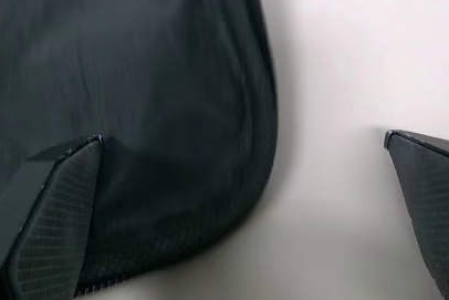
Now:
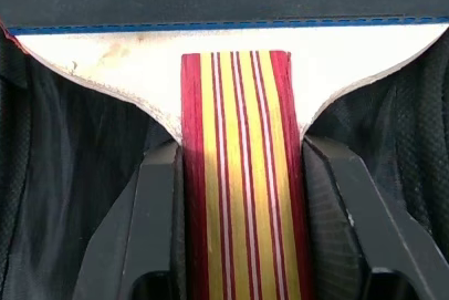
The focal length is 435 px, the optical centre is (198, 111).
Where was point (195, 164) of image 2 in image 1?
moved
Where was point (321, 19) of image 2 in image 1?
out of view
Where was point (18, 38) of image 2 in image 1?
moved
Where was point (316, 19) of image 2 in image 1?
out of view
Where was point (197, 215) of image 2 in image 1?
moved
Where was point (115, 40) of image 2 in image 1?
out of view
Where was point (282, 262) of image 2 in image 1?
moved
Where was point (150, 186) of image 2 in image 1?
on the gripper
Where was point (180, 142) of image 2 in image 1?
moved
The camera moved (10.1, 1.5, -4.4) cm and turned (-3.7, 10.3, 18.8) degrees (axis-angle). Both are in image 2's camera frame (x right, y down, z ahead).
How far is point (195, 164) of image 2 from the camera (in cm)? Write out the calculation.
In image 1: it moved, so can't triangulate
Depth ≈ 8.4 cm
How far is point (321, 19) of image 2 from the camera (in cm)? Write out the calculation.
In image 1: out of view, so can't triangulate
Depth ≈ 10.5 cm
